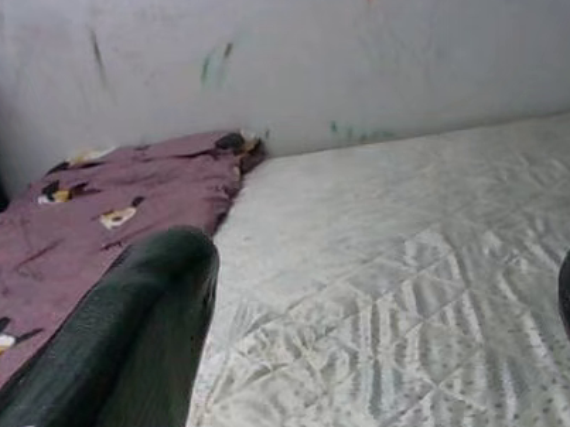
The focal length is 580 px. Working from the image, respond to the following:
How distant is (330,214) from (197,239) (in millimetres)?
1074

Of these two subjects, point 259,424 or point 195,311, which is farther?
point 259,424

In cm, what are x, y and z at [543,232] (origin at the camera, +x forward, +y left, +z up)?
(91.1, -42.7, -3.1)

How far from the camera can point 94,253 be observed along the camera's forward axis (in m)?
1.171

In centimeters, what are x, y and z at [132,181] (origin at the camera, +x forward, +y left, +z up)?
(149.5, 37.7, 7.9)

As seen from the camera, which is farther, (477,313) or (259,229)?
(259,229)

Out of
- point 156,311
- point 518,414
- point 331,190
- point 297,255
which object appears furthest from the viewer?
point 331,190

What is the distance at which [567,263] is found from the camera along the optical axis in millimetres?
98

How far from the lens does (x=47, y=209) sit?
1.462 m

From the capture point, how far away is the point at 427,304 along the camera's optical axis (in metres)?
0.798

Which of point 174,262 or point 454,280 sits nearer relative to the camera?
point 174,262

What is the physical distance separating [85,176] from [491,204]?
3.425 ft

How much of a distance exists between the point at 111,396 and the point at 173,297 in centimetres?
2.0

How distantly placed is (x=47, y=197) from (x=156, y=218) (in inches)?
17.01

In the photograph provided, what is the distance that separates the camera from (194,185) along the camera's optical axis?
4.525 feet

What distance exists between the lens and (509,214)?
99.6 centimetres

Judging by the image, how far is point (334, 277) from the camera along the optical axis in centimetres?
93.1

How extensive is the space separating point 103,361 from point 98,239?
1.222 m

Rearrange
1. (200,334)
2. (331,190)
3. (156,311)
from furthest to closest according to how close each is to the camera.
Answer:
(331,190) → (200,334) → (156,311)

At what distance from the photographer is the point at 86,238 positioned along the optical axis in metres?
1.255

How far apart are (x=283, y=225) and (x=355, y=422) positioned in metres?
0.584

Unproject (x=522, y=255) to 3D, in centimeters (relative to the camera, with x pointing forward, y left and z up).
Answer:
(86.1, -36.9, -6.5)

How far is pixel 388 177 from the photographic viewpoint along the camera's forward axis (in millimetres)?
1296
